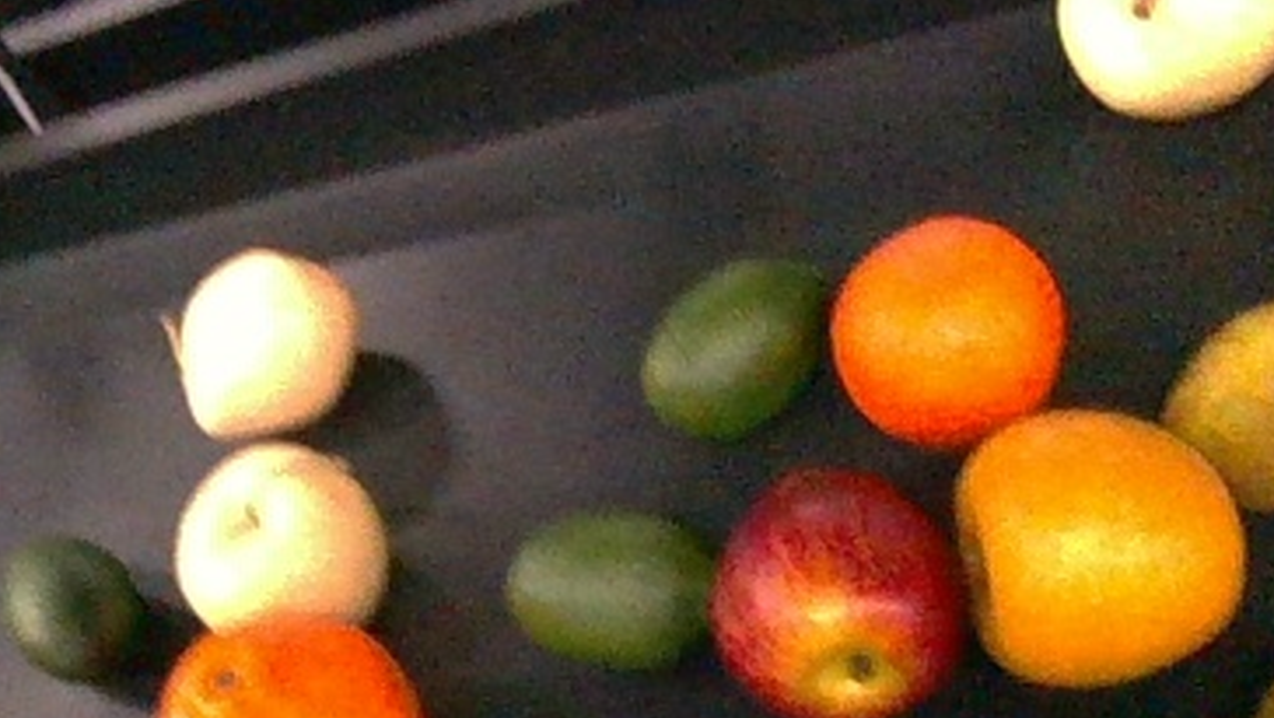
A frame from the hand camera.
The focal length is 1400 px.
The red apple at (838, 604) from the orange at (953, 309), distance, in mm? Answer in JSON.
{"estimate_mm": 119}
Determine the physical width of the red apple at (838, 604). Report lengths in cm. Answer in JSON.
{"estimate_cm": 8.1}
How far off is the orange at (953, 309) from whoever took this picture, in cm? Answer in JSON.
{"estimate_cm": 48.1}
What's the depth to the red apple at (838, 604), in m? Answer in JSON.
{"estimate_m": 0.440}
